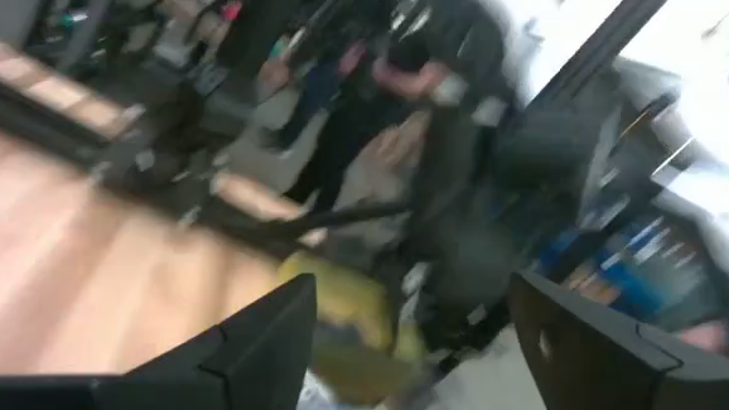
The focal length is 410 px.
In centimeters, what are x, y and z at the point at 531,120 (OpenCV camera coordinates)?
(12.1, -6.1, 29.1)

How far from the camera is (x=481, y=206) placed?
0.308 meters

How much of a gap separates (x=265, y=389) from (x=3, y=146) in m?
0.516

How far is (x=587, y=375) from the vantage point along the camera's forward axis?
2.85 inches

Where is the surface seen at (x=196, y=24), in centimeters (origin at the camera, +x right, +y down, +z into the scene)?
(-63.7, -68.5, 157.7)

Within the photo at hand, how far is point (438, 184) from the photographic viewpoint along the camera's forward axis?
312 mm

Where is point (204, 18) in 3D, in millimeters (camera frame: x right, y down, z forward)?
(-603, -707, 1574)

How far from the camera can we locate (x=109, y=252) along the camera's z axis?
41.1 centimetres

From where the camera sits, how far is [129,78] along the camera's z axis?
2398 millimetres

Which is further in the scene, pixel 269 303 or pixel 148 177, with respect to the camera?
pixel 148 177

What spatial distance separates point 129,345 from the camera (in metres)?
0.348

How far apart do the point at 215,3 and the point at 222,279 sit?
4.845 ft

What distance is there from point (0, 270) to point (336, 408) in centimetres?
31.7

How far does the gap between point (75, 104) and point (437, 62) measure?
0.516m

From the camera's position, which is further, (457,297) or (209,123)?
(209,123)

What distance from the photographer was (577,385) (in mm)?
75

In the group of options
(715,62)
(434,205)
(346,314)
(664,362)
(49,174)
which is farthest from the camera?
(715,62)

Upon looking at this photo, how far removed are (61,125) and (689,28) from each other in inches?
120.06

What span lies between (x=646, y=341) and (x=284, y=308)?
0.065 m

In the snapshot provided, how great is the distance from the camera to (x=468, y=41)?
304 millimetres

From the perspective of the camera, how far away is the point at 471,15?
0.305 metres

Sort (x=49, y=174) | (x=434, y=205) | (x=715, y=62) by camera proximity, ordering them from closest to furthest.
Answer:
(x=434, y=205), (x=49, y=174), (x=715, y=62)

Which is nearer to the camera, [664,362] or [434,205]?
[664,362]
